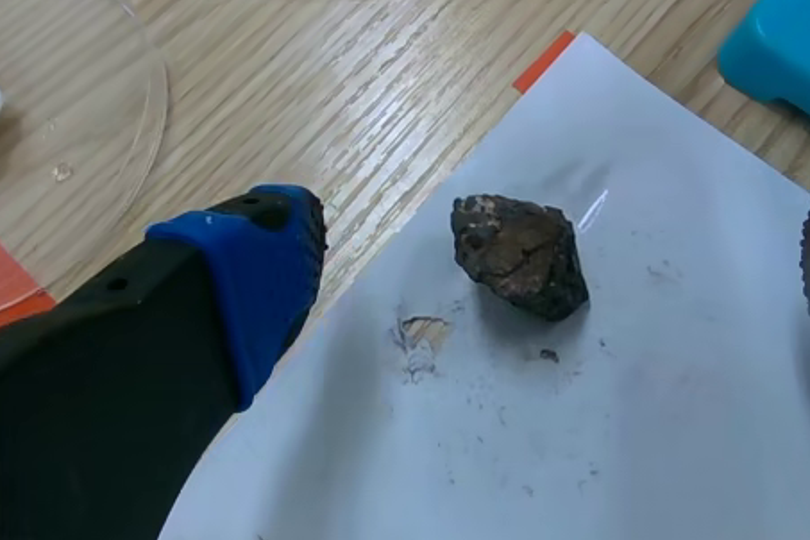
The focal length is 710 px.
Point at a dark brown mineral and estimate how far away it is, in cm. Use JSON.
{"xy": [519, 254], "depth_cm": 11.9}
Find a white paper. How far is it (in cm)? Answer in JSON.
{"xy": [675, 506], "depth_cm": 12.2}
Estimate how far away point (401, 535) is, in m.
0.121
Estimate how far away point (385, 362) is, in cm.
13.3
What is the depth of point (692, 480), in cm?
12.3
